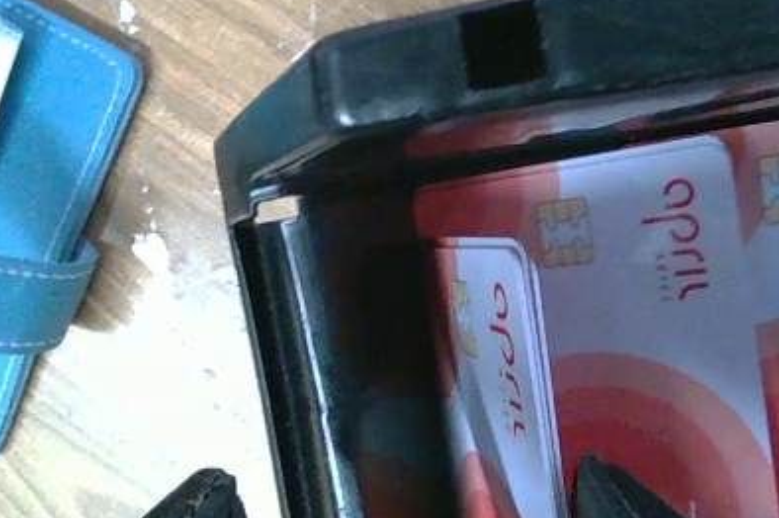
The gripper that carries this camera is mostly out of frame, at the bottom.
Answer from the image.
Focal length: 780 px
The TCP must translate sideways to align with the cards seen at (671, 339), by 4.1 cm right.
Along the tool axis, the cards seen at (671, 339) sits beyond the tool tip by 3.0 cm.
